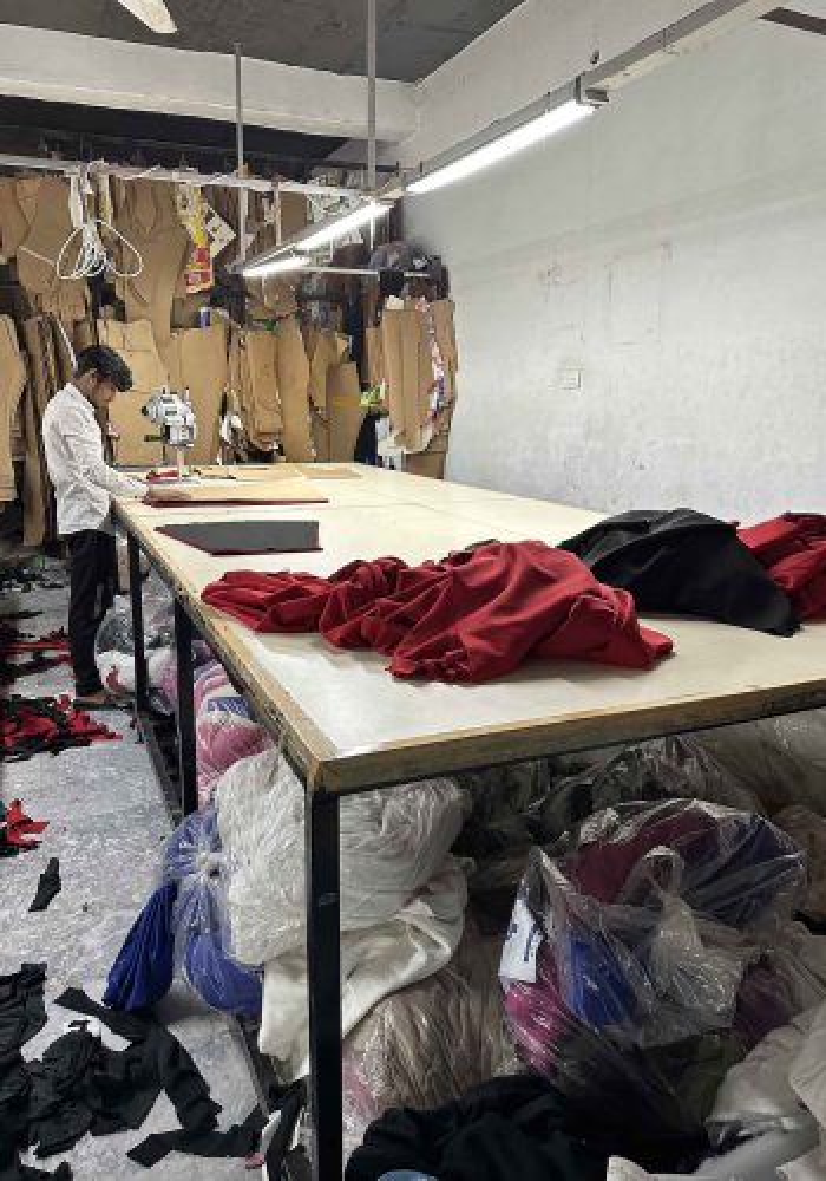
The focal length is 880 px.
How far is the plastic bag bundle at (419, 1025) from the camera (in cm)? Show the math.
Edges: (501, 938), (346, 1155)
Real size ≈ 44.8 cm
Size in pixels = √((501 − 346)² + (1155 − 938)²) = 267 px
Depth = focal length × real size / size in pixels = 880 × 44.8 / 267 = 147.7 cm
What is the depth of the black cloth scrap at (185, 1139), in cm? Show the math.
Edges: (129, 1158), (265, 1123)
Real size ≈ 28.2 cm
Size in pixels = √((265 − 129)² + (1158 − 1123)²) = 140 px
Depth = focal length × real size / size in pixels = 880 × 28.2 / 140 = 177.3 cm
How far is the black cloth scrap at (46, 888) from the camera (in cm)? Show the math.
Edges: (56, 856), (37, 912)
Real size ≈ 17.7 cm
Size in pixels = √((56 − 37)² + (912 − 856)²) = 59 px
Depth = focal length × real size / size in pixels = 880 × 17.7 / 59 = 264.0 cm
